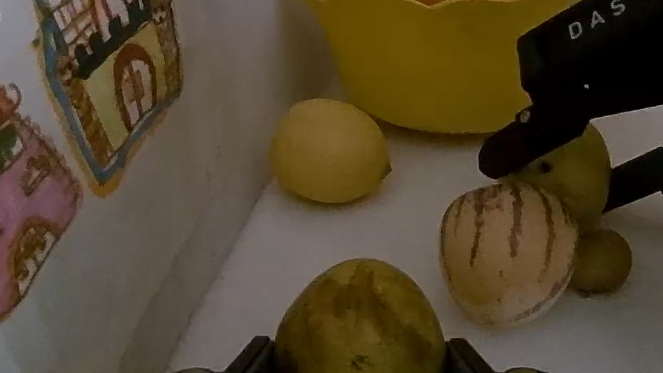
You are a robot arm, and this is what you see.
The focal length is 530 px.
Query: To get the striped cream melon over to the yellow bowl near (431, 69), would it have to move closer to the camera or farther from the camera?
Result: farther
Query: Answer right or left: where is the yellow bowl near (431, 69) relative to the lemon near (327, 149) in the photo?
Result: right
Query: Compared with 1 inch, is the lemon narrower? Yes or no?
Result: no
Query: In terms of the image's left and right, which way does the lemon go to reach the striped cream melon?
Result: right
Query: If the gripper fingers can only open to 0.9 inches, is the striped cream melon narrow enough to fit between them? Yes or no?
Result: no
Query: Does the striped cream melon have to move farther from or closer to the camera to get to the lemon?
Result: farther
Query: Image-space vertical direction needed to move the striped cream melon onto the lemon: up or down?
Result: up
